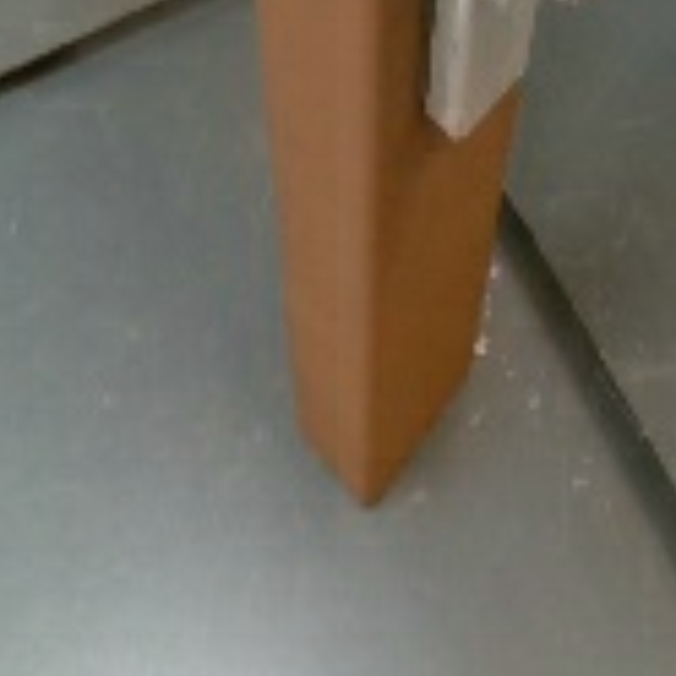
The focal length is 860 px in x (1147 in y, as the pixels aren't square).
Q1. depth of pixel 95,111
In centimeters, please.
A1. Approximately 29.4 cm.

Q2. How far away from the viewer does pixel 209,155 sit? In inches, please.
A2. It's about 11.3 in away.

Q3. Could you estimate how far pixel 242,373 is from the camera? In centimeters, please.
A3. Somewhere near 25.7 cm.

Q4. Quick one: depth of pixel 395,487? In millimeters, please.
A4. 243 mm.

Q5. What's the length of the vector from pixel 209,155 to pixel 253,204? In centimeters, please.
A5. Somewhere around 2.2 cm.

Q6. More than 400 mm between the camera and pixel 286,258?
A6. No

